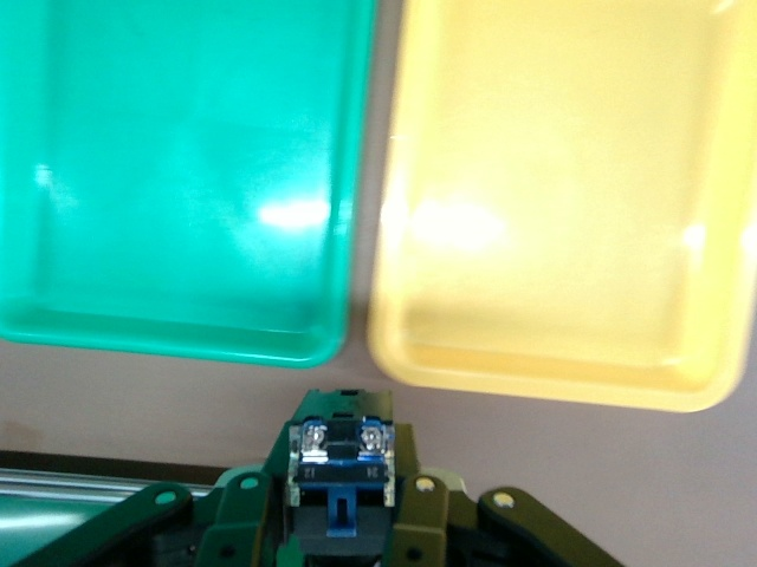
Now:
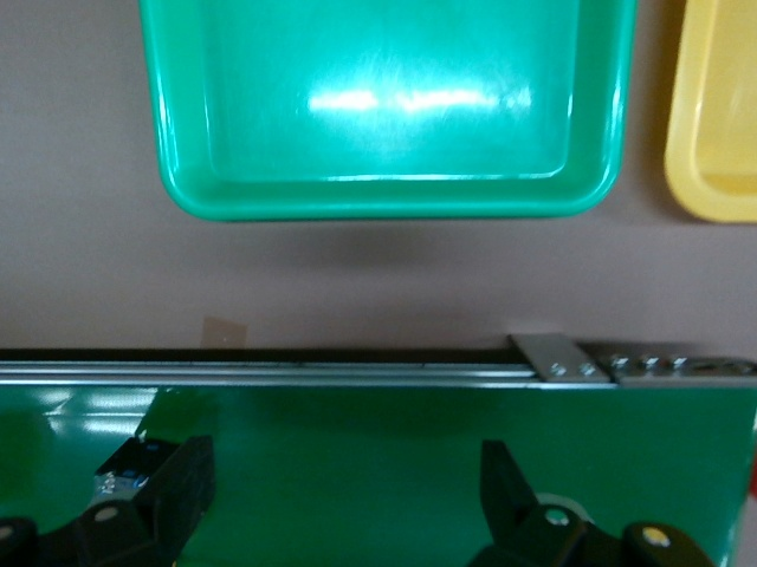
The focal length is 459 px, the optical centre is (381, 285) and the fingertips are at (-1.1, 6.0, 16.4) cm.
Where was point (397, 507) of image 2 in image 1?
out of view
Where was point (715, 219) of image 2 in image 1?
[407, 380]
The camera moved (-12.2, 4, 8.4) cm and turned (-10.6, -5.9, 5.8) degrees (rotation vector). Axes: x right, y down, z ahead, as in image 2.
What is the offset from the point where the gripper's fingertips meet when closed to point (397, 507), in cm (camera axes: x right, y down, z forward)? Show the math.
In image 1: out of view, so can't triangulate
Depth ≈ 24.5 cm
Right of the camera ≈ 0.9 cm
Down from the camera ≈ 12.0 cm
Offset = (right, down, depth) - fingertips = (0.9, 12.0, 24.5) - (-1.1, 6.0, 16.4) = (2.0, 6.0, 8.1) cm
Would closing now pinch that exact spot? no
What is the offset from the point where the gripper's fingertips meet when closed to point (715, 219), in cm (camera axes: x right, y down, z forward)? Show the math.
In image 1: (407, 380)
Lens distortion: small
With the camera's turn undone = (407, 380) rotated by (10.6, 5.9, -5.8) degrees = (459, 289)
Shift in x = 459 - 715 = -256 px
Pixels from centre = 459 - 381 = 78 px
Depth = (focal length × move right - pixels from centre × move ahead) / shift = (459 × (-12.2) - 78 × 8.4) / (-256) = (-5599.8 - 655.2) / (-256) = -6255 / (-256) = 24.4 cm
Right of the camera ≈ 17.9 cm
Down from the camera ≈ -3.6 cm
Offset = (right, down, depth) - fingertips = (17.9, -3.6, 24.4) - (-1.1, 6.0, 16.4) = (19.0, -9.6, 8.0) cm
Would closing now pinch that exact spot? no
